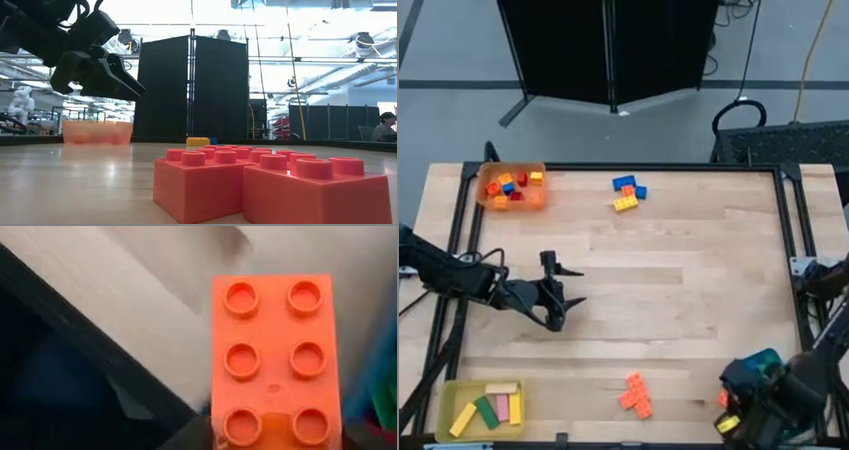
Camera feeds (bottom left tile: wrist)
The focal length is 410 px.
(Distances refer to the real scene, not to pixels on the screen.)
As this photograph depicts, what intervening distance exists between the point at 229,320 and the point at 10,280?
0.601ft

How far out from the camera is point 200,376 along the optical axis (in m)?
0.225

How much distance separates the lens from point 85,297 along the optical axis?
0.235 metres

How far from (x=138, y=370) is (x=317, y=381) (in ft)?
0.499

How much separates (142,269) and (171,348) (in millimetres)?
44

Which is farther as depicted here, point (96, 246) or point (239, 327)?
point (96, 246)

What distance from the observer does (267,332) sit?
10.3 centimetres

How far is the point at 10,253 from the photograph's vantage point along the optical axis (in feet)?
0.797

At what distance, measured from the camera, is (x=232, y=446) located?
96 mm

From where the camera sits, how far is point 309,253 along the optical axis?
19.1 centimetres

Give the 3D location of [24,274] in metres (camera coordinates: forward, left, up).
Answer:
(0.243, 0.097, 0.035)

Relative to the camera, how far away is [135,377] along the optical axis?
238 mm

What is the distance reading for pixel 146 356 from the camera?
0.232 metres

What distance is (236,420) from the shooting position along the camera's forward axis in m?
0.098

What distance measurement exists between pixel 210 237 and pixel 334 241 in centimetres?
6.0

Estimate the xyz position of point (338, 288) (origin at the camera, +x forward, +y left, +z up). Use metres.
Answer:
(0.191, -0.067, 0.024)

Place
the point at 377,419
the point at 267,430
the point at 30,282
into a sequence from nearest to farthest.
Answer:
the point at 267,430 < the point at 377,419 < the point at 30,282

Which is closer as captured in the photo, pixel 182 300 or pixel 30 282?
pixel 182 300

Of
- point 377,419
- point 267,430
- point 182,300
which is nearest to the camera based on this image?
point 267,430

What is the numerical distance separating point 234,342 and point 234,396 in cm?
1.3

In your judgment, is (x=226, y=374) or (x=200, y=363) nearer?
(x=226, y=374)

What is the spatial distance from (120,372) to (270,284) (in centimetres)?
15.1

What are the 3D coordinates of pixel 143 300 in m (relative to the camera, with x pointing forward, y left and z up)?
(0.224, 0.028, 0.019)
